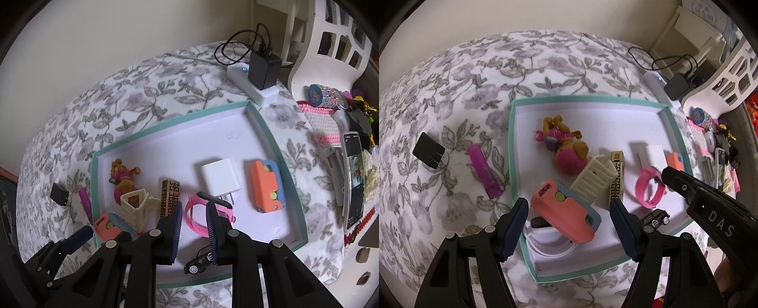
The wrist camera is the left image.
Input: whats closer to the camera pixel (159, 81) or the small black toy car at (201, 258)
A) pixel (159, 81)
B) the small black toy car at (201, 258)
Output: B) the small black toy car at (201, 258)
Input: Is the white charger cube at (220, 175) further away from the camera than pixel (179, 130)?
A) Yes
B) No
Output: B) No
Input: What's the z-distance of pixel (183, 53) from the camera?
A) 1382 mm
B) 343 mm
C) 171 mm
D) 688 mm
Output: B) 343 mm
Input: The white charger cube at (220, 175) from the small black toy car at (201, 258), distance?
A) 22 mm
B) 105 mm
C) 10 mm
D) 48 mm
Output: B) 105 mm
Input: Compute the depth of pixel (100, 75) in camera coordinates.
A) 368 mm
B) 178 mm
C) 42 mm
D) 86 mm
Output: A) 368 mm
